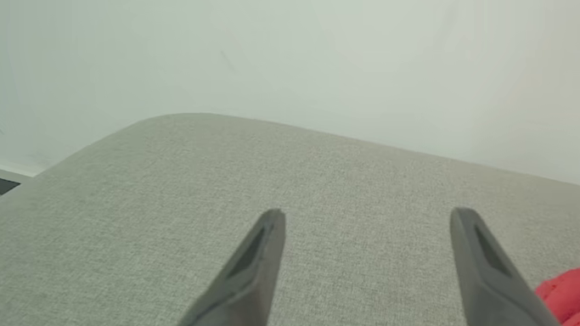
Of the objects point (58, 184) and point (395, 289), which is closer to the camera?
point (395, 289)

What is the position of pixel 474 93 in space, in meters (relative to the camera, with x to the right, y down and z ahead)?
(0.258, -0.099, 0.553)

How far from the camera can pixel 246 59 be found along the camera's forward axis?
0.633 metres

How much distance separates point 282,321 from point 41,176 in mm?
280

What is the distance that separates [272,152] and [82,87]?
47.0 cm

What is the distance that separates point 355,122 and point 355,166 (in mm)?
248

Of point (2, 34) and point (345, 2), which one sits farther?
point (2, 34)

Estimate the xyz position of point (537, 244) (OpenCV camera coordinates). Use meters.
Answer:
(0.188, 0.062, 0.286)

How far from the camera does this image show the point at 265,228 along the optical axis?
98mm

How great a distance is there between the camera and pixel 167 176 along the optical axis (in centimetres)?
36.3

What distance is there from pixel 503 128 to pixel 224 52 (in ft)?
1.395

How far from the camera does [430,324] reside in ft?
0.724

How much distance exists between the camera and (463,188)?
14.16 inches

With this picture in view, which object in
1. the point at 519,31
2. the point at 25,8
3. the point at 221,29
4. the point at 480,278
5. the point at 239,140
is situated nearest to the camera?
the point at 480,278

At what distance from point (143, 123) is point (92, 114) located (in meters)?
0.311

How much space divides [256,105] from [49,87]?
0.360m

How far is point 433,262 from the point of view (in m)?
0.265

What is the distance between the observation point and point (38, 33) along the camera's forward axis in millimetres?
720

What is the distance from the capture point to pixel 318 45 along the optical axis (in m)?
0.593

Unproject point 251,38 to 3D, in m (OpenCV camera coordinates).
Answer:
(-0.053, -0.179, 0.618)

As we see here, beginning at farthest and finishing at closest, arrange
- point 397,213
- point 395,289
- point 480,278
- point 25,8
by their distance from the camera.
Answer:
point 25,8 > point 397,213 > point 395,289 > point 480,278

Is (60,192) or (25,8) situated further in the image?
(25,8)

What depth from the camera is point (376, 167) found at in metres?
0.388
